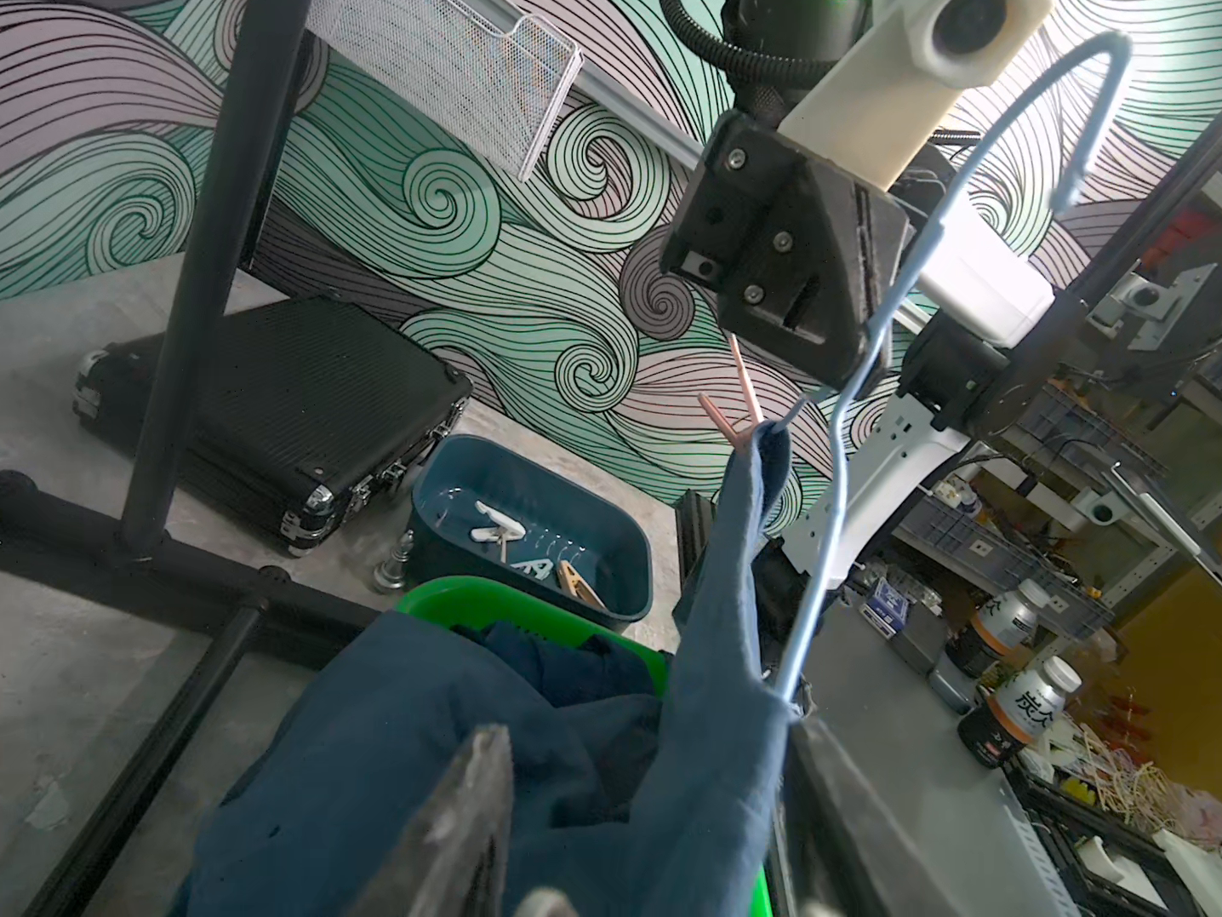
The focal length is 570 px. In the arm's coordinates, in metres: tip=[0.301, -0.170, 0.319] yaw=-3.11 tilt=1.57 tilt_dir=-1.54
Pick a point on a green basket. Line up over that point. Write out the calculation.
Green basket: pixel (477, 603)
Where the gripper would land: below the image
Offset right in the image ≈ -0.002 m
Offset up in the image ≈ 0.249 m
Image right, in the arm's axes = (cos(yaw), sin(yaw)) = (cos(-3.11), sin(-3.11)) = (-1.000, -0.032)
Image up, in the arm's axes = (-sin(yaw), cos(yaw)) = (0.032, -1.000)
Move = offset right × image right + offset up × image up = -0.002 × (-1.000, -0.032) + 0.249 × (0.032, -1.000) = (0.010, -0.249) m
Target = tip + move = (0.301, -0.170) + (0.010, -0.249) = (0.311, -0.419) m
Distance to move = √(0.010² + (-0.249)²) = 0.249 m
Lined up to begin with (within 0.02 m)? 0.249 ≥ 0.02, so no
